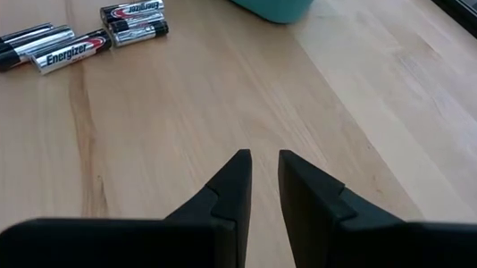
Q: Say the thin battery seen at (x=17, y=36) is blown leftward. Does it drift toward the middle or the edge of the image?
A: The edge.
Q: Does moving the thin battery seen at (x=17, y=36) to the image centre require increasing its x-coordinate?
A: Yes.
